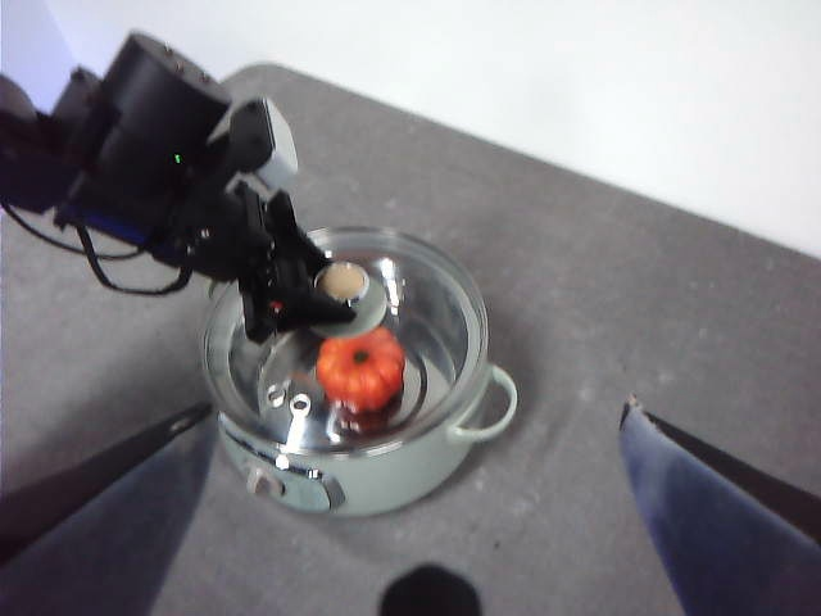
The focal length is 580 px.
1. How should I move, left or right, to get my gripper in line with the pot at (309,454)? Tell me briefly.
The pot at (309,454)? left.
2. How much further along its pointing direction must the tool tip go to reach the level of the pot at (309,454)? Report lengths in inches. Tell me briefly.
The pot at (309,454) is 9.3 inches ahead.
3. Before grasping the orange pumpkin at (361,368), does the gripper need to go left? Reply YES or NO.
YES
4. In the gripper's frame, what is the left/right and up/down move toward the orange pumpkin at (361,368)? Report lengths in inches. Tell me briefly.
The gripper should go 2.0 inches left and 6.4 inches down.
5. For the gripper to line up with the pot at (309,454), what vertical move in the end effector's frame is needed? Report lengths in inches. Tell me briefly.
Looks like 7.1 inches down.
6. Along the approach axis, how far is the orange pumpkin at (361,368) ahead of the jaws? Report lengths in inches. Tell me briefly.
Roughly 13.3 inches.
